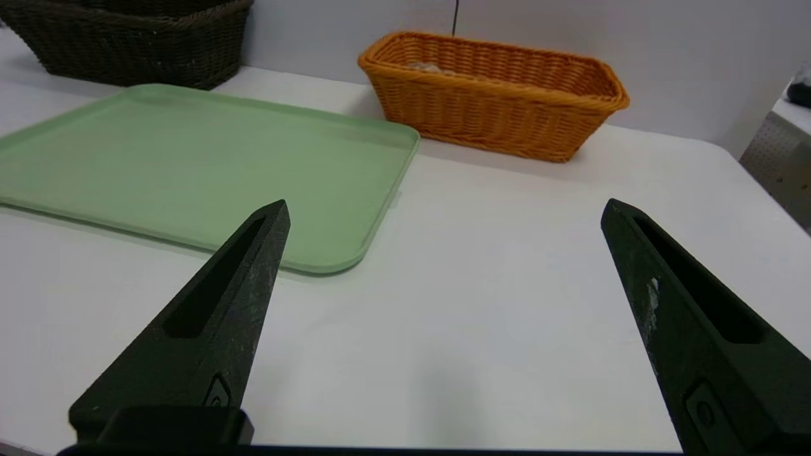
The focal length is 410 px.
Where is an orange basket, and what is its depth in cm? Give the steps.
Pixel: (507, 110)
Edge pixels: (370, 79), (609, 114)
Size in pixels = √((609 - 370)² + (114 - 79)²) = 242 px
True size ≈ 25.2 cm
Depth = focal length × true size / size in pixels = 410 × 25.2 / 242 = 42.7 cm
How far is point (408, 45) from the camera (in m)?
0.576
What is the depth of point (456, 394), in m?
0.229
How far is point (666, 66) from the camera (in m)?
0.543
